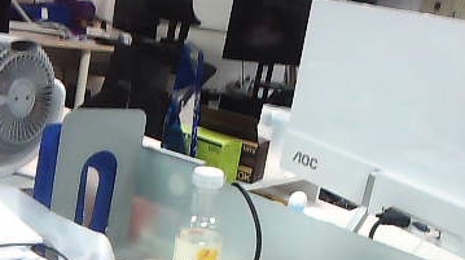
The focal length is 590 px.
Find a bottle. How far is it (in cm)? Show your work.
Pixel: (198, 245)
Opposite edges: (174, 243), (221, 249)
Size in the image = √((221 − 174)² + (249 − 243)²) = 47 px
Actual size ≈ 6.2 cm
Distance from the camera = focal length × actual size ÷ size in the image = 590 × 6.2 ÷ 47 = 77.8 cm
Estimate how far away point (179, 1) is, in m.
2.280
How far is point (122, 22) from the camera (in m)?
4.433
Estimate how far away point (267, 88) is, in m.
4.922
